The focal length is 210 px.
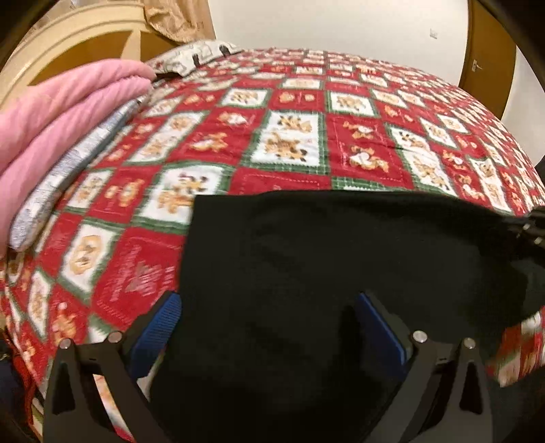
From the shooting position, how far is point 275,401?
0.087 meters

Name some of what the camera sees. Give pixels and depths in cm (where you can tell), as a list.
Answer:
- curved cream headboard (68, 37)
- black pants (307, 256): 13.9 cm

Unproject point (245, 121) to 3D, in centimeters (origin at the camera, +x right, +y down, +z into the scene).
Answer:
(-3.0, -15.6, 26.5)

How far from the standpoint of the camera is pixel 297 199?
6.65 inches

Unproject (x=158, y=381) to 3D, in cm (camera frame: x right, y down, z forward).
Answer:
(-7.0, 9.7, 9.5)

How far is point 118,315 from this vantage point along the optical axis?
0.408 feet

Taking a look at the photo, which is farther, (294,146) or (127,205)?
(294,146)

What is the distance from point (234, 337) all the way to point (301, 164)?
6.70 inches

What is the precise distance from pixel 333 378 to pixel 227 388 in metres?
0.061

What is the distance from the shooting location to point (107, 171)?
0.238 meters

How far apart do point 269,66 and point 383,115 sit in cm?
40.6

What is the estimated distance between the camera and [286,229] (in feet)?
0.504

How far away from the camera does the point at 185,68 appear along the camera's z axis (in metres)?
0.507

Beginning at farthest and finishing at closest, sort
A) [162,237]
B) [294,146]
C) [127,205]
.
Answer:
[294,146]
[127,205]
[162,237]

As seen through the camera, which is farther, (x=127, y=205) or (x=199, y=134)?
(x=199, y=134)

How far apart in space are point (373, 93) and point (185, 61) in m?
0.619

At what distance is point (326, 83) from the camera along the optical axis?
35.3cm

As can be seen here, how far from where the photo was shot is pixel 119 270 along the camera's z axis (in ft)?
0.480
